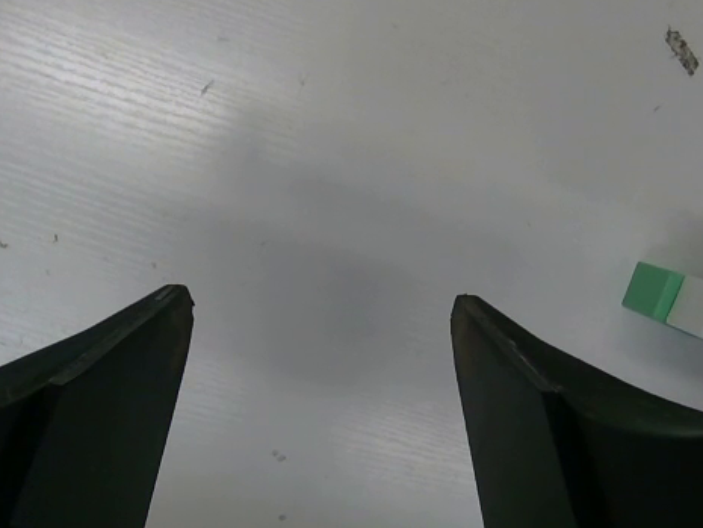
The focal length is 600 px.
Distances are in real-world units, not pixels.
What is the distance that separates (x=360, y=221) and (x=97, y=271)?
14.3 centimetres

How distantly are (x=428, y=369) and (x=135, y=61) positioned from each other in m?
0.236

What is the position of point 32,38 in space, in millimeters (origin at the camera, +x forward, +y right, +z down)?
(282, -157, -111)

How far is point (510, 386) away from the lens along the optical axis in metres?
0.098

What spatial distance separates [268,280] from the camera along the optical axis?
0.329 meters

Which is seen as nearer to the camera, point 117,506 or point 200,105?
point 117,506

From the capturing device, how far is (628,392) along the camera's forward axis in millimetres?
86

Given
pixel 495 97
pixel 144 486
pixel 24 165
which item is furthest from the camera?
pixel 495 97

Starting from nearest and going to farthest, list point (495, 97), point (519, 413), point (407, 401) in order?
point (519, 413) < point (495, 97) < point (407, 401)

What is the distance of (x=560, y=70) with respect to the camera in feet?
1.101

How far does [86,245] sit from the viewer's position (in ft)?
1.007

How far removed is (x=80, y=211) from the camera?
0.303 metres

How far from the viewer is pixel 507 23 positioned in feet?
1.064

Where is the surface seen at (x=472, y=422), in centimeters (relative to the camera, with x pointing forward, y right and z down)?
(12.5, 2.5, 3.3)

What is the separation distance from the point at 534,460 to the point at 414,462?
11.72 inches

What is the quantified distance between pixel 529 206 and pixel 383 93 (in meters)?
0.110

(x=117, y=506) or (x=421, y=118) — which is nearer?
(x=117, y=506)

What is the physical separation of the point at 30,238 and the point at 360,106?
185 mm

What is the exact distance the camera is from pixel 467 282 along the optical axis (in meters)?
0.351

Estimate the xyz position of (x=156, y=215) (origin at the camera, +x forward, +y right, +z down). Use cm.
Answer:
(31.0, -10.3, -2.6)

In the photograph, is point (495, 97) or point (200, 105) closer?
point (200, 105)

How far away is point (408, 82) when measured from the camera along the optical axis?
1.053ft

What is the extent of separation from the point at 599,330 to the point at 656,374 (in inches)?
2.15
